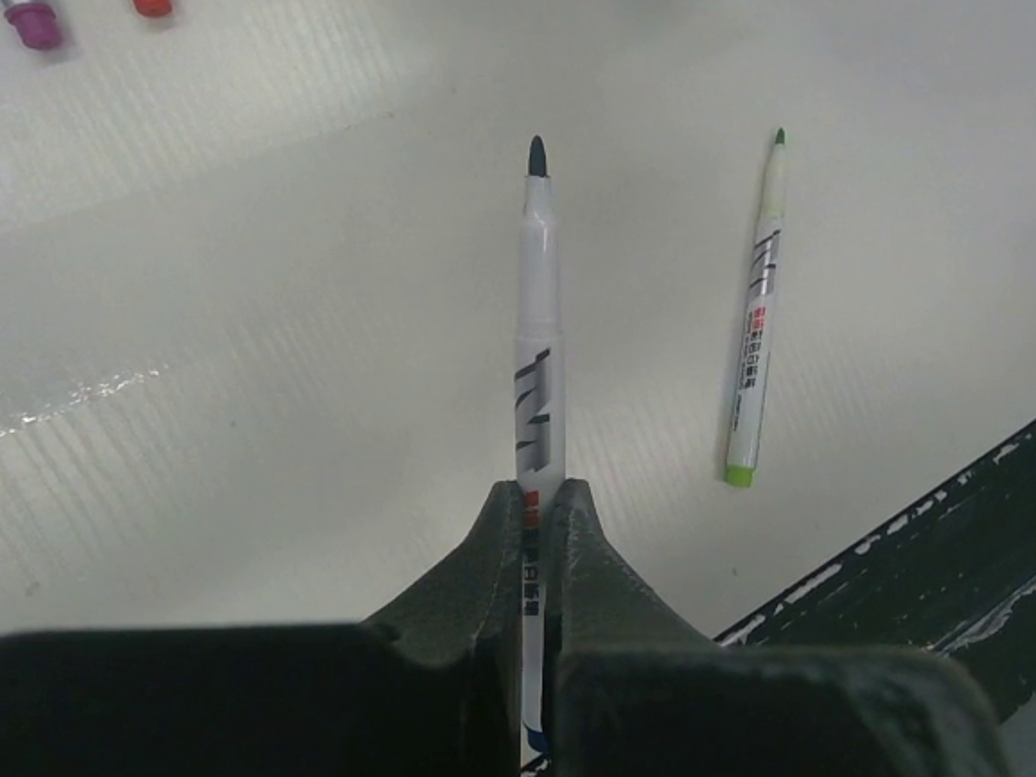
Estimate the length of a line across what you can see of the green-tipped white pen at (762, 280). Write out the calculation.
Actual size ≈ 13.5 cm
Opposite edges: (738, 487), (781, 130)
Size in the image = √((781 − 738)² + (487 − 130)²) = 360 px
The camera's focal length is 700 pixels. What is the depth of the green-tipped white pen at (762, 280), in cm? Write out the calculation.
Depth = focal length × actual size / size in the image = 700 × 13.5 / 360 = 26.2 cm
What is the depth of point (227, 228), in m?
0.20
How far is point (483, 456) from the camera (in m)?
0.23
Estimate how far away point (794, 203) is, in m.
0.27
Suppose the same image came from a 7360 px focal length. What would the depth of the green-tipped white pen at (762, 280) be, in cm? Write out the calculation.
Depth = focal length × actual size / size in the image = 7360 × 13.5 / 360 = 276.0 cm
